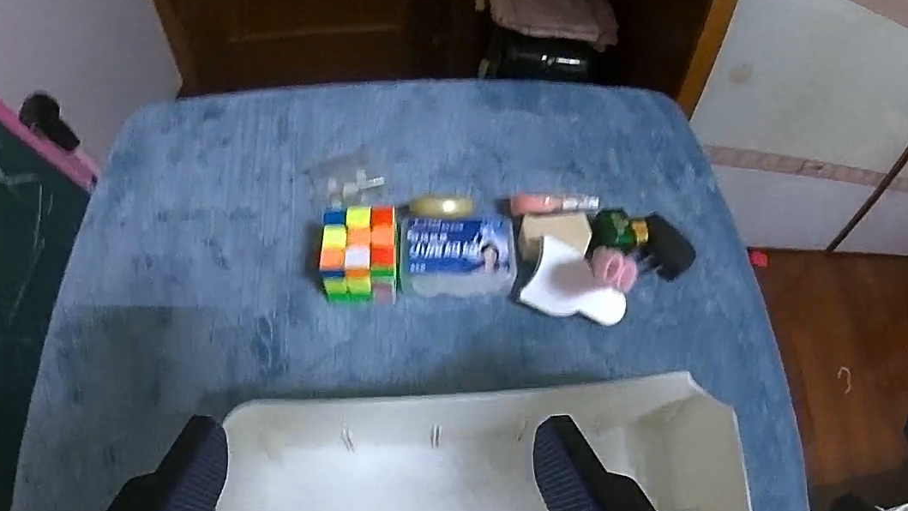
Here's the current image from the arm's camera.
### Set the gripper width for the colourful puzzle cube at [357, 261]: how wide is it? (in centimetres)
The estimated width of the colourful puzzle cube at [357, 261] is 5.3 centimetres.

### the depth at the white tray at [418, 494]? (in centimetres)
The depth of the white tray at [418, 494] is 32.6 centimetres.

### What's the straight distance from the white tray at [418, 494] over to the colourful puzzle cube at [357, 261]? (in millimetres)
distance from the white tray at [418, 494] to the colourful puzzle cube at [357, 261] is roughly 162 millimetres

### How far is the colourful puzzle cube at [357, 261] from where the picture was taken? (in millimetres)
From the viewpoint of this photo, the colourful puzzle cube at [357, 261] is 363 millimetres away.

